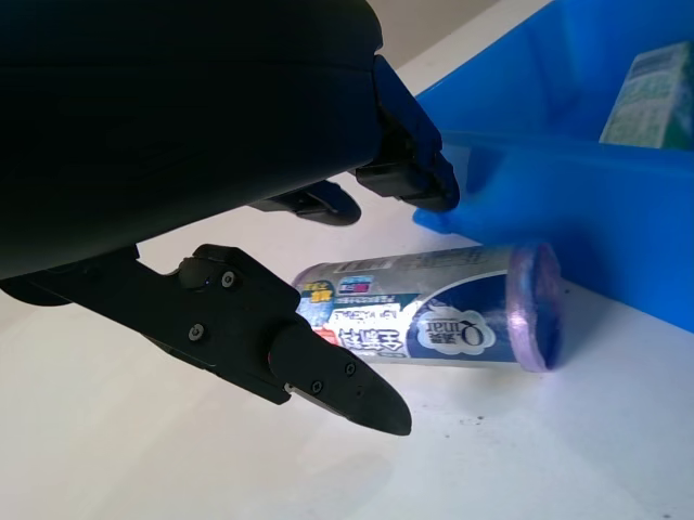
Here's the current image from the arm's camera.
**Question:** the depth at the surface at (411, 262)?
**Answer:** 131 mm

